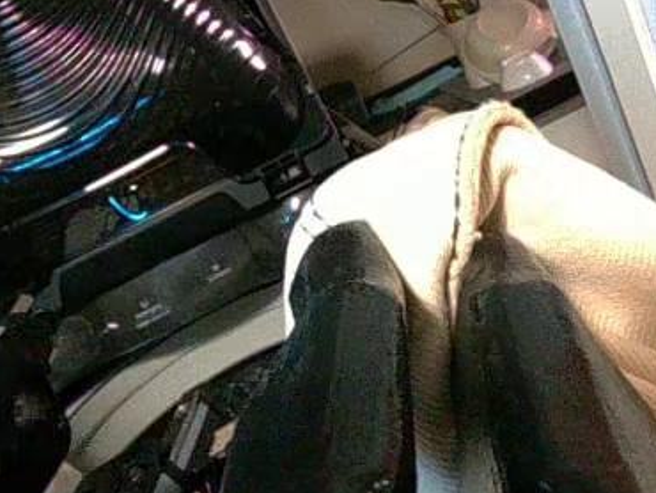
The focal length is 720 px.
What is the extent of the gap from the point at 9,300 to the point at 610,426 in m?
0.764

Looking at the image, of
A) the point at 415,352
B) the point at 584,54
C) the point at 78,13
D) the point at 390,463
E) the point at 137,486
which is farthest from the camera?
the point at 78,13

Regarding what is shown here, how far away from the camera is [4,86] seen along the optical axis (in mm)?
700

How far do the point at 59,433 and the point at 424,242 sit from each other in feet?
0.460

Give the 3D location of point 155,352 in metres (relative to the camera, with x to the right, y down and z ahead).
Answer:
(-0.185, 0.112, 0.796)

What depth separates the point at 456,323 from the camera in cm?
8.2

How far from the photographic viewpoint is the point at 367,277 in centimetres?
8.0

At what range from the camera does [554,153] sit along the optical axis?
0.106m

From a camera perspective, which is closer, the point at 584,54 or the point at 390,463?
the point at 390,463

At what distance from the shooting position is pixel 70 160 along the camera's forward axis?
0.715 meters

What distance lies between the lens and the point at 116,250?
2.464 feet

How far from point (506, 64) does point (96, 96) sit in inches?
25.67

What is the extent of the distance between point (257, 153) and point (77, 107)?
181 mm

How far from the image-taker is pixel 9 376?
0.576ft

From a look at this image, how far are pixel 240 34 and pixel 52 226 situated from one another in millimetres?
268

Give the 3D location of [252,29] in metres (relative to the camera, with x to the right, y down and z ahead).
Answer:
(-0.075, -0.216, 0.702)

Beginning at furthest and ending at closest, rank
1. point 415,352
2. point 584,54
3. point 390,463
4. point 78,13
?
point 78,13, point 584,54, point 415,352, point 390,463

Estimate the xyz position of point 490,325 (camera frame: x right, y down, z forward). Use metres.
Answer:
(0.017, 0.008, 0.073)

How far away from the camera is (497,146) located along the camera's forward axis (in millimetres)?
99

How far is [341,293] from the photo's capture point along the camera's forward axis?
0.077 m

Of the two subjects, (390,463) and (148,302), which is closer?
(390,463)

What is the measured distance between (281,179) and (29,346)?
564mm

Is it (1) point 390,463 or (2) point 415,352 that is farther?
(2) point 415,352
